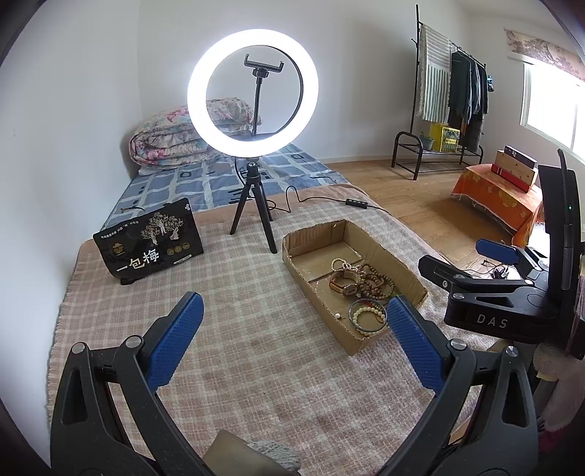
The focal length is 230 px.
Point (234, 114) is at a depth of 103.6 centimeters.
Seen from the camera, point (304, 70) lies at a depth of 35.5 centimeters.
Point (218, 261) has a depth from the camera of 48.6 centimeters.
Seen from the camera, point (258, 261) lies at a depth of 48.8 centimeters.
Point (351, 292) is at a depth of 39.6 centimeters.
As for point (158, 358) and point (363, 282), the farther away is point (363, 282).
